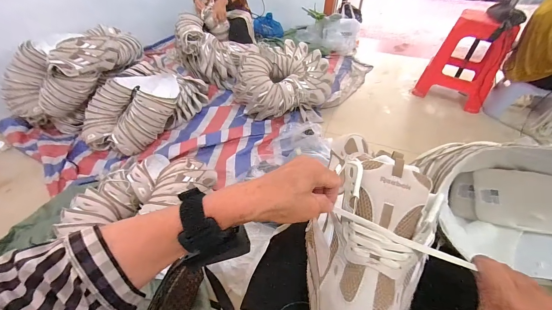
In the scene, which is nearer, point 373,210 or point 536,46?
point 373,210

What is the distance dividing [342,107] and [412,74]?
0.849 metres

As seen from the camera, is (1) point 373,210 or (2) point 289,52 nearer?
(1) point 373,210

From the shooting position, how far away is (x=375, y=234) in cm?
28.8

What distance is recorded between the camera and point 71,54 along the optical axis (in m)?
1.146

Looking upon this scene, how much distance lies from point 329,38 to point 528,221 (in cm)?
229.6

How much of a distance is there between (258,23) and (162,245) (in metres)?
2.470

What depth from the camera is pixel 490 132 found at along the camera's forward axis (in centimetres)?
164.8

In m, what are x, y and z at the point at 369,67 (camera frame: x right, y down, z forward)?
(0.803, -0.746, 2.112)

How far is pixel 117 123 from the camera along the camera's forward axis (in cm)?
117.8

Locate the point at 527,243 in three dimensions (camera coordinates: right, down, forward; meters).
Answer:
(0.345, 0.122, 0.338)

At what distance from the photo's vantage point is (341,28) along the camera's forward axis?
2.227m

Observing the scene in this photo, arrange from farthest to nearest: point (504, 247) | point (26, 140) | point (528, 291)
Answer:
1. point (26, 140)
2. point (504, 247)
3. point (528, 291)

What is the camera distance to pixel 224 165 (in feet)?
3.879

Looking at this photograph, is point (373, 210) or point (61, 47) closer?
point (373, 210)

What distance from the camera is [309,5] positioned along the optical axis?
242.3 centimetres

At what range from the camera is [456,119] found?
1.758 metres

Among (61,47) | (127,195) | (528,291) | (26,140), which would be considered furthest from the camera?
(26,140)

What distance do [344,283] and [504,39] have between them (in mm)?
1845

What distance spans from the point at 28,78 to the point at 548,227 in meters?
1.892

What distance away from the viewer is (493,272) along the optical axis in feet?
0.838

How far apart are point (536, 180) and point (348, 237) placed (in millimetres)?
269

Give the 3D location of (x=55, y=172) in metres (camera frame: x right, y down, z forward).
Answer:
(-1.017, 0.079, 1.139)
